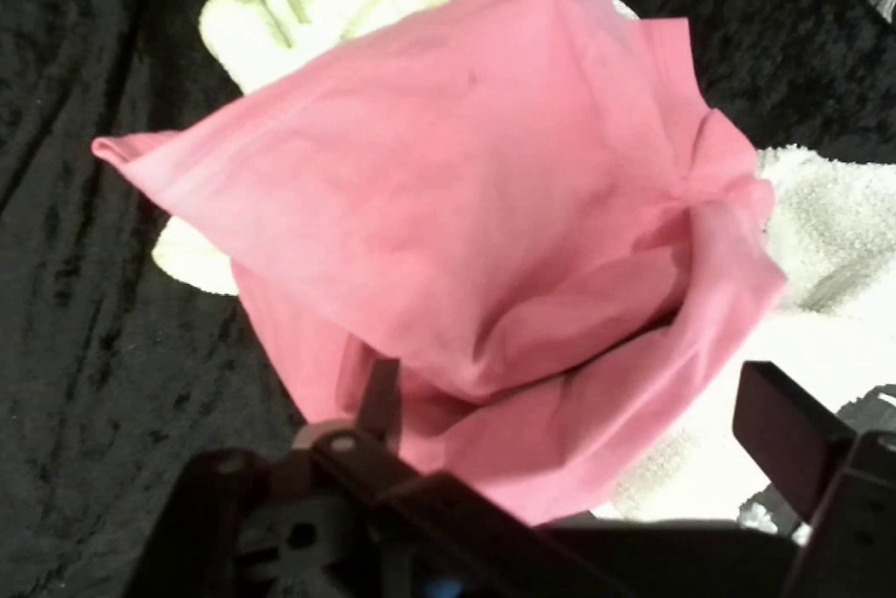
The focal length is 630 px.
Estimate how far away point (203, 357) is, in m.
0.30
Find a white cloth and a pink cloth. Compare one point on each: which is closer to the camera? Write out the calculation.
White cloth: pixel (860, 240), depth ≈ 26.2 cm
Pink cloth: pixel (458, 181), depth ≈ 19.9 cm
Depths: 19.9 < 26.2
Closer: pink cloth
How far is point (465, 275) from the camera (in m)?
0.20
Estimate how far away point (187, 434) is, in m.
0.30
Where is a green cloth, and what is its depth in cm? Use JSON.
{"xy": [262, 43], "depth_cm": 22.1}
